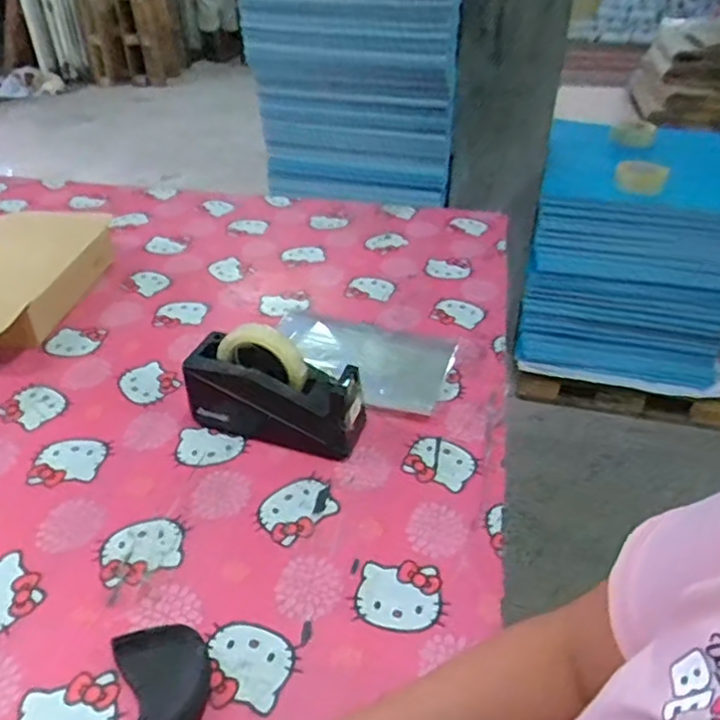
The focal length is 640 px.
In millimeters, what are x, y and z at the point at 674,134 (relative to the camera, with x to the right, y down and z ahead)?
(998, -717, 2045)

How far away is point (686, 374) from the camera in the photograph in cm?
184.6

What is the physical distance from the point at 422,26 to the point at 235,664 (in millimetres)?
1357

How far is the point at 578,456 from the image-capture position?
1846 millimetres

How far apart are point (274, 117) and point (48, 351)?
1.20m

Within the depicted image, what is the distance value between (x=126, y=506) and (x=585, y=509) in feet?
4.62

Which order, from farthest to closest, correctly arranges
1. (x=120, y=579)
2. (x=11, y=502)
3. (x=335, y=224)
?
(x=335, y=224)
(x=11, y=502)
(x=120, y=579)

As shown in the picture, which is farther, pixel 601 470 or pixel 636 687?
pixel 601 470

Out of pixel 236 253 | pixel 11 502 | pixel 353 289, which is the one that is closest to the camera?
pixel 11 502

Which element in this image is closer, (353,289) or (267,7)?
(353,289)

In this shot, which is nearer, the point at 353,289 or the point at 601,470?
the point at 353,289

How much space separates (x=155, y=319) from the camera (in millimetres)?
1016

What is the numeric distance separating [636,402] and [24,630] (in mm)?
1728

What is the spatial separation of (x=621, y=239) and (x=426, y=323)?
40.46 inches

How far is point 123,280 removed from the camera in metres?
1.13

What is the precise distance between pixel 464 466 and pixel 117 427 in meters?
0.43

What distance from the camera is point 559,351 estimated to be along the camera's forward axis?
1876 millimetres

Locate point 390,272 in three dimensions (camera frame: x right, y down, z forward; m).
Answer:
(0.051, -0.146, 1.069)

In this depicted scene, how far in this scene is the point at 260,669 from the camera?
0.55 metres

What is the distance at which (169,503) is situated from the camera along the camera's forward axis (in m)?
0.70

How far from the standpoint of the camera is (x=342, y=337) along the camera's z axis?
3.019 feet

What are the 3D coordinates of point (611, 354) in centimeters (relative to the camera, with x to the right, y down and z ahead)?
(72.8, -1.6, 186.1)

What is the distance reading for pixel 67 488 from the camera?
2.377 feet
